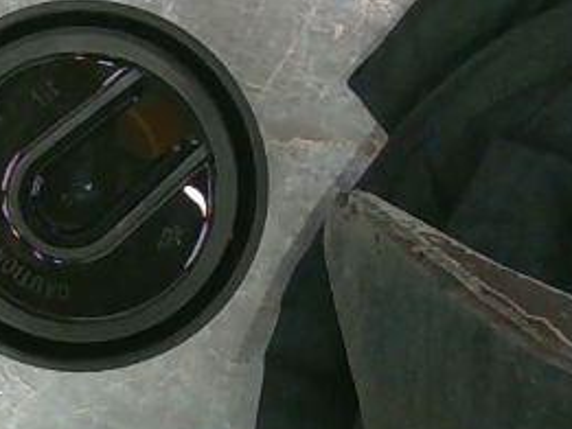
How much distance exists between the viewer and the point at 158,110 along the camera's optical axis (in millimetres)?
213

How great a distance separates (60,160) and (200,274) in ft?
0.134

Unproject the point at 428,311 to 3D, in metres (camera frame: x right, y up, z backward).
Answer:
(0.015, -0.011, -0.117)

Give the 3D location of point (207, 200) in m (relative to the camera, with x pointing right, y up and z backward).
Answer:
(-0.018, 0.003, -0.218)

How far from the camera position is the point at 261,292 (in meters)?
0.347

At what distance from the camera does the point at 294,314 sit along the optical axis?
327 mm

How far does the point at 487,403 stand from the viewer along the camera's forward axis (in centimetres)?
10.3

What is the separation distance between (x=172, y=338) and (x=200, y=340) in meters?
0.123

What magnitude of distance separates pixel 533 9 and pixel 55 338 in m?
0.217

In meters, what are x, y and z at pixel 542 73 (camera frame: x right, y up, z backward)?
(0.083, 0.048, -0.341)

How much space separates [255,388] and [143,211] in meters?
0.149

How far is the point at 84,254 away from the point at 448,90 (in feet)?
0.560

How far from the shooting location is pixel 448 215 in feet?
1.108

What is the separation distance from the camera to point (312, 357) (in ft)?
1.057

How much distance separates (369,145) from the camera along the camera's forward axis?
0.353 m

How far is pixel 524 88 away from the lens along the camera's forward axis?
0.341 meters

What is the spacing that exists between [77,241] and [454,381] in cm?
12.0

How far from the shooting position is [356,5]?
13.75 inches
